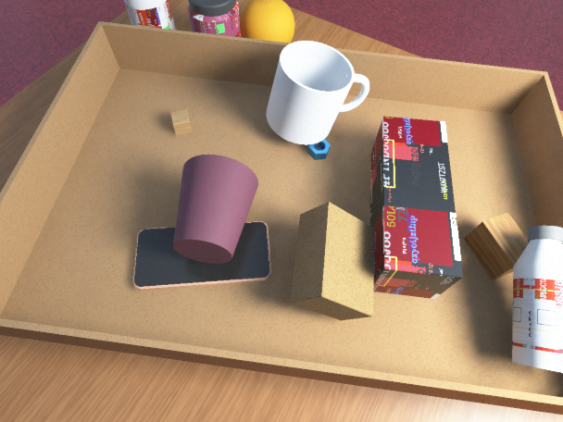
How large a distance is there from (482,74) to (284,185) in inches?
11.95

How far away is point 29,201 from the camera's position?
40.4 centimetres

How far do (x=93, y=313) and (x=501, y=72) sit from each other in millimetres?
575

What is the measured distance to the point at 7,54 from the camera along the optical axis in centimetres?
154.0

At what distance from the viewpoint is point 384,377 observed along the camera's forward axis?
0.987 feet

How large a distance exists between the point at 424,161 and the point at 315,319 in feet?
0.69

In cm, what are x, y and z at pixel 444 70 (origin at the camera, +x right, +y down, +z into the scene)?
(21.8, -18.7, 49.8)

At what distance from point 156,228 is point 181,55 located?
10.30 inches

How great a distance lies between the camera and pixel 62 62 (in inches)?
22.44

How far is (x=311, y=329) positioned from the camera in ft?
1.27

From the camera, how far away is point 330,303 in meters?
0.34

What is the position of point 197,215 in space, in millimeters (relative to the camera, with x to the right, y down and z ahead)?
(-82, 4, 361)

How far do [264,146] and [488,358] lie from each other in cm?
35.7

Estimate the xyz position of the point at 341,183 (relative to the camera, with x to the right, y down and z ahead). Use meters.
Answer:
(0.077, -0.035, 0.478)

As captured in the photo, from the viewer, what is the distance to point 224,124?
1.700 ft

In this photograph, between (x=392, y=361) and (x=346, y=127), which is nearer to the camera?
(x=392, y=361)

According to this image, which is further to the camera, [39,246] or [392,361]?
[39,246]

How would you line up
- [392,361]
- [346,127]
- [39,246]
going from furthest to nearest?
[346,127] > [39,246] > [392,361]

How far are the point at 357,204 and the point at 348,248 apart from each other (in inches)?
4.26

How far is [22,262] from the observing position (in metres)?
0.41

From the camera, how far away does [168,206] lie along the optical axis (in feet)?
1.48

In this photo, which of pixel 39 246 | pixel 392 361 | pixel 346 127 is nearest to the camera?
pixel 392 361
